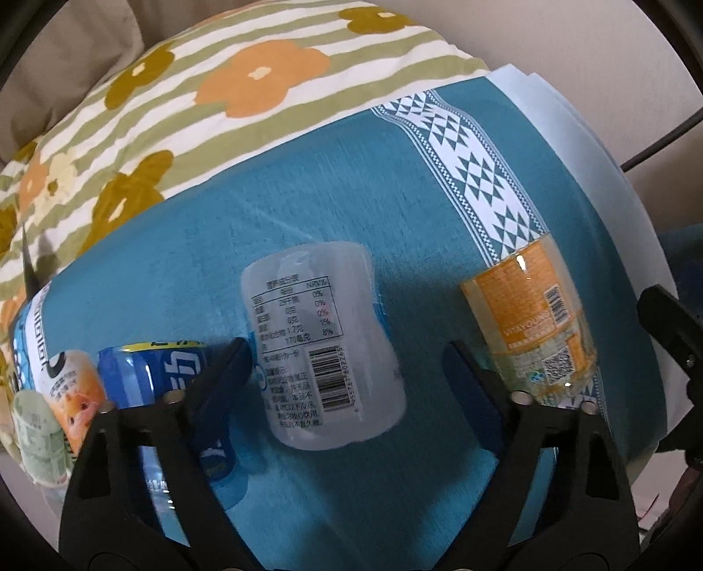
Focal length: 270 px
Farther one, the point at (533, 138) or the point at (438, 223)?
Answer:
the point at (533, 138)
What depth does the camera see the point at (148, 243) at?
Answer:
15.9 cm
The point at (306, 417) is less than 4 cm from camera, true?
Answer:
no
